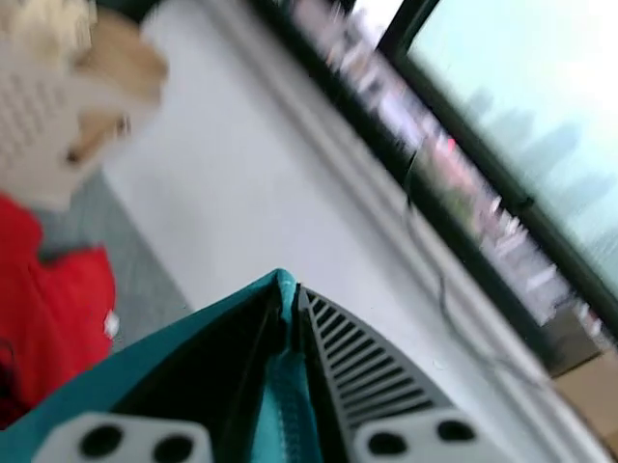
I want to know how far pixel (265,313) is from the camera. (Unit: mm) Reply in plain English.
Answer:
Approximately 117 millimetres.
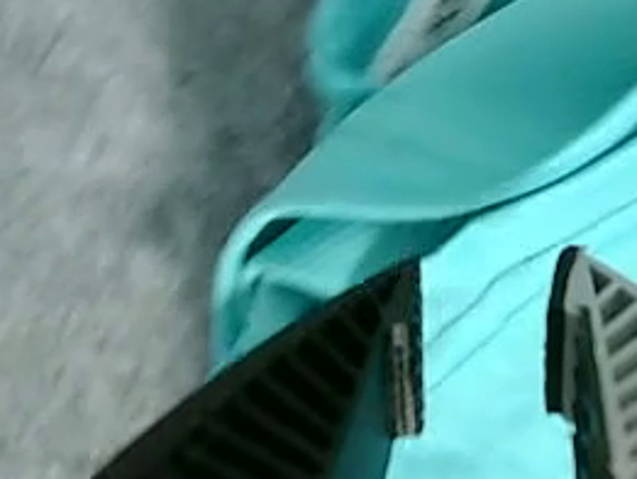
I want to know how far pixel (196,199) is from the camera. (Unit: mm) Reply in plain English.
Answer:
Approximately 186 millimetres.
